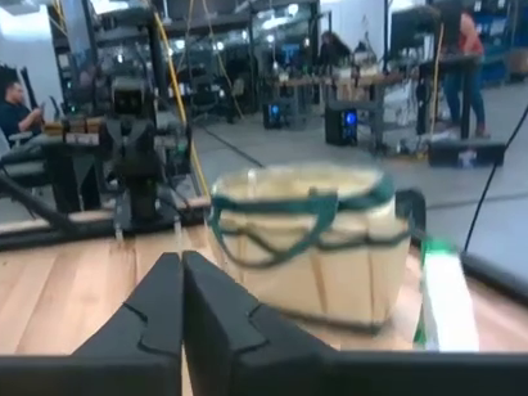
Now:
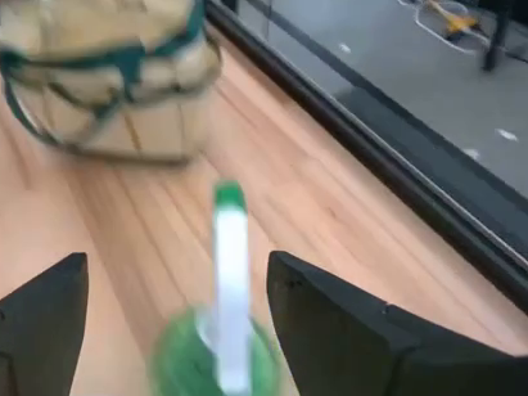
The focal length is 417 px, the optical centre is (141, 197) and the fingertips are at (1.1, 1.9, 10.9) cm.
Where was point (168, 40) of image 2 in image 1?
[362, 194]
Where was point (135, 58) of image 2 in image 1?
[331, 204]
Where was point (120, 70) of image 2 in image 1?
[314, 214]
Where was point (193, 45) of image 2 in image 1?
[385, 205]
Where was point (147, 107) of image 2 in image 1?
[336, 252]
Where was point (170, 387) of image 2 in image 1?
out of view
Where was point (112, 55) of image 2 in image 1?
[310, 202]
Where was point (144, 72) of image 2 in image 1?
[335, 220]
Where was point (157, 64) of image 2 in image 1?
[349, 216]
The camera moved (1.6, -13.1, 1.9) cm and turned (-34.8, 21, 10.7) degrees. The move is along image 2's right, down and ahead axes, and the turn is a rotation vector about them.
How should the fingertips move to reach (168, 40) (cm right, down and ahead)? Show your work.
Same point in image 1: (362, 194)
Lens distortion: small
With the camera's turn undone = (362, 194) rotated by (34.8, -21, -10.7) degrees = (186, -114)
Disparity in y = -114 − 40 = -154 px
Pixels from centre = -114 − 197 = -311 px
Depth = (focal length × move down − pixels from centre × move ahead) ÷ disparity = (417 × (-13.1) − (-311) × 1.9) ÷ (-154) = (-5462.7 − (-590.9)) ÷ (-154) = -4871.8 ÷ (-154) = 31.6 cm
Right of the camera = (x − centre x) × depth ÷ focal length = (168 − 141) × 31.6 ÷ 417 = 2.0 cm
Down from the camera = (y − centre y) × depth ÷ focal length = (40 − 197) × 31.6 ÷ 417 = -11.9 cm
From the fingertips = (right, down, depth) − fingertips = (2.0, -11.9, 31.6) − (1.1, 1.9, 10.9) = (0.9, -13.8, 20.7) cm
Between the fingers? no
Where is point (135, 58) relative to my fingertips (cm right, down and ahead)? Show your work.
Same point in image 1: (331, 204)
Lens distortion: small
With the camera's turn undone = (331, 204) rotated by (34.8, -21, -10.7) degrees = (155, -98)
Disparity in y = -98 − 58 = -156 px
Pixels from centre = -98 − 197 = -295 px
Depth = (focal length × move down − pixels from centre × move ahead) ÷ disparity = (417 × (-13.1) − (-295) × 1.9) ÷ (-156) = (-5462.7 − (-560.5)) ÷ (-156) = -4902.2 ÷ (-156) = 31.4 cm
Right of the camera = (x − centre x) × depth ÷ focal length = (135 − 141) × 31.4 ÷ 417 = -0.5 cm
Down from the camera = (y − centre y) × depth ÷ focal length = (58 − 197) × 31.4 ÷ 417 = -10.5 cm
From the fingertips = (right, down, depth) − fingertips = (-0.5, -10.5, 31.4) − (1.1, 1.9, 10.9) = (-1.6, -12.4, 20.5) cm
Between the fingers? no
